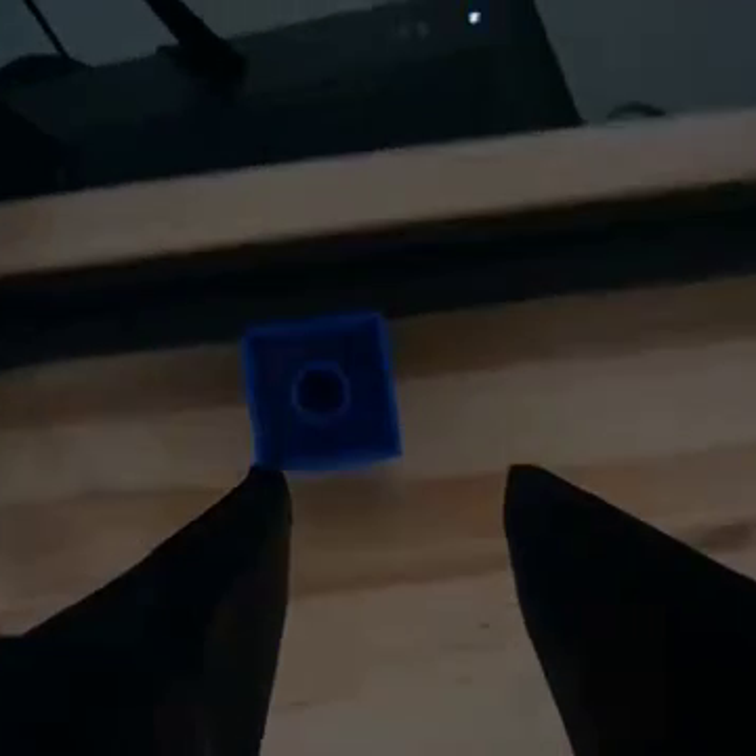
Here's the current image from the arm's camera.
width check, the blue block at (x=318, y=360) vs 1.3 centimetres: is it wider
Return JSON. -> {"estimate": true}
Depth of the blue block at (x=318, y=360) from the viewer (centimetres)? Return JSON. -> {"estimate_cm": 14.9}
